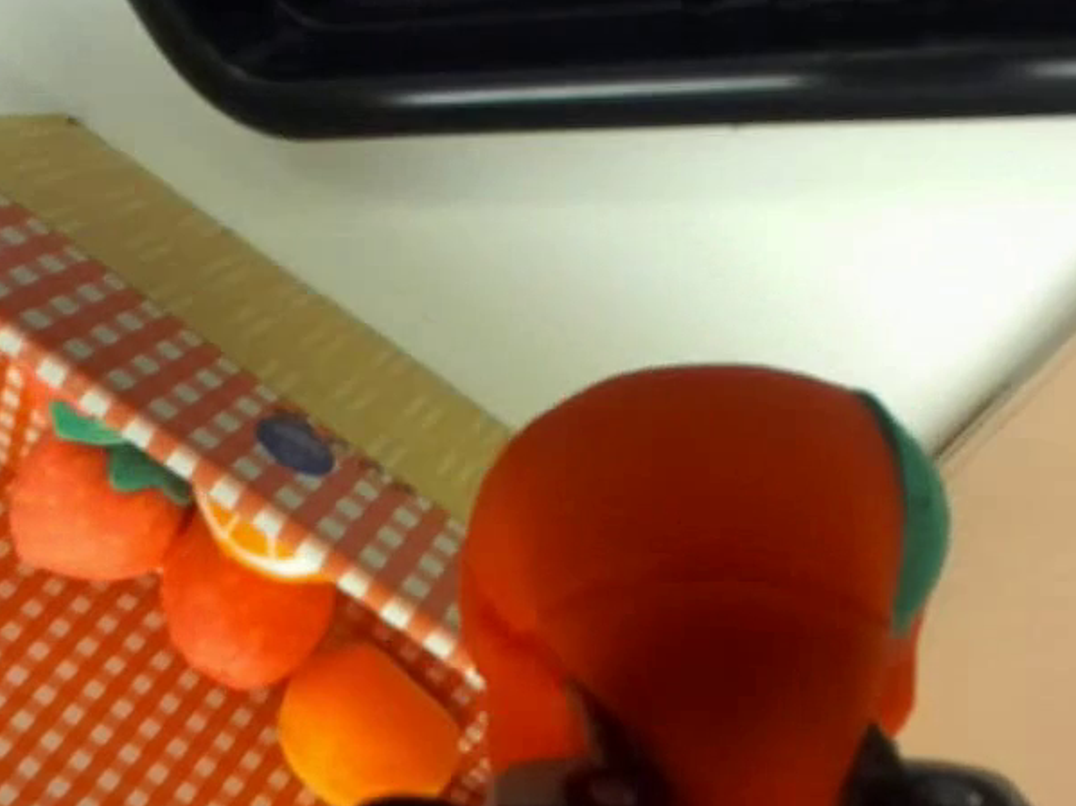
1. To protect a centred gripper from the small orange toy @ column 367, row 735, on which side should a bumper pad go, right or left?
Left
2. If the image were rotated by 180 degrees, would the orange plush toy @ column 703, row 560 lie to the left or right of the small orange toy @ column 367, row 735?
Left
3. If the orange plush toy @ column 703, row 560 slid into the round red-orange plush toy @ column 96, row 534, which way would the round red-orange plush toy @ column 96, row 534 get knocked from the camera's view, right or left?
Left
